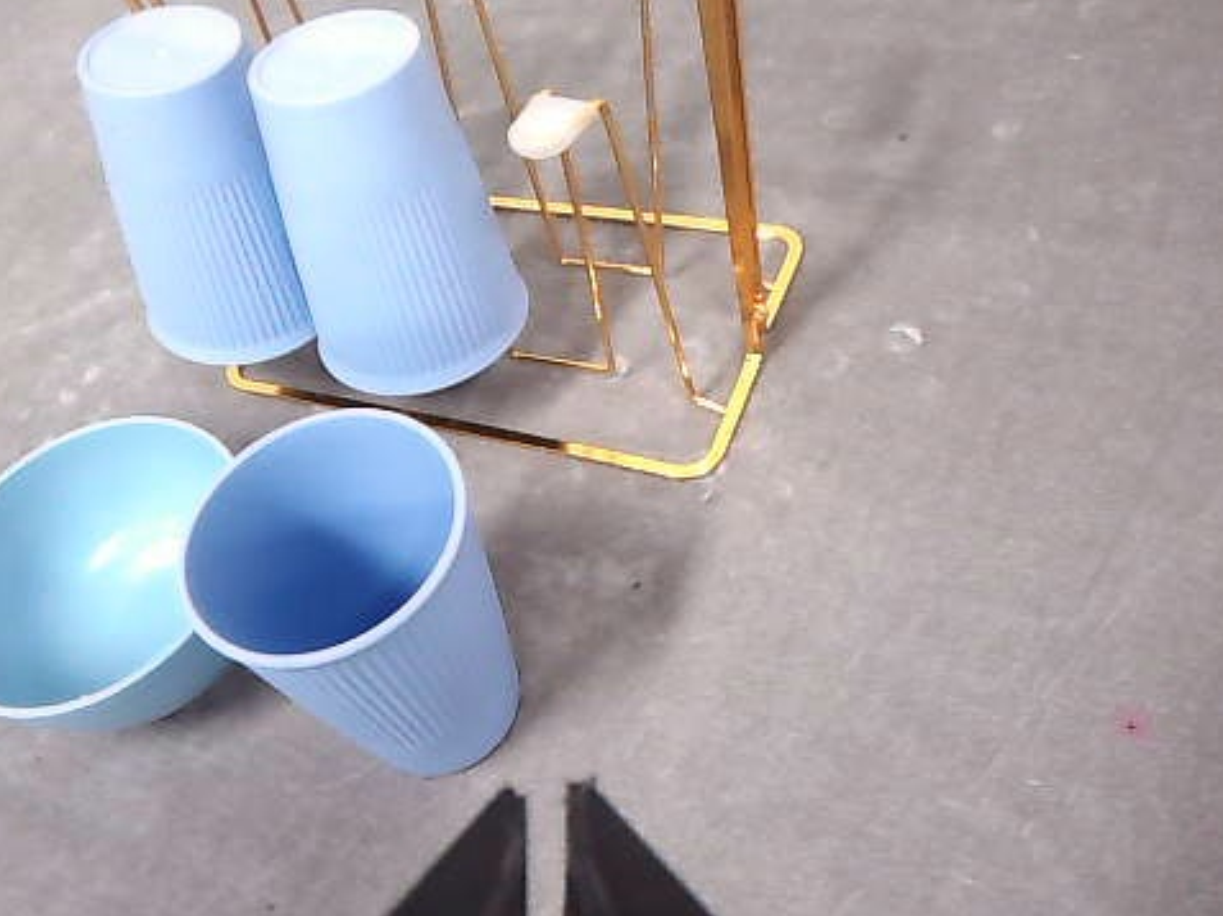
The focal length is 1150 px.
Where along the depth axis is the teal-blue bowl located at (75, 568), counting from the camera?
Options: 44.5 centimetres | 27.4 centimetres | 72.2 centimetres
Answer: 44.5 centimetres
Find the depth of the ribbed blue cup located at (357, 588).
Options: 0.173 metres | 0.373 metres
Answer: 0.373 metres
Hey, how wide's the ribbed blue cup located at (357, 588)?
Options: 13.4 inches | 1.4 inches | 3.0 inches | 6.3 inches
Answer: 3.0 inches
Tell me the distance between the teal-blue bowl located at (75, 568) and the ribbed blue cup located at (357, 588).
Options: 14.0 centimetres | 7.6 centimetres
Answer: 14.0 centimetres
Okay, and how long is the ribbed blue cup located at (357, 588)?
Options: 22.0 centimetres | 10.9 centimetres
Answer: 10.9 centimetres
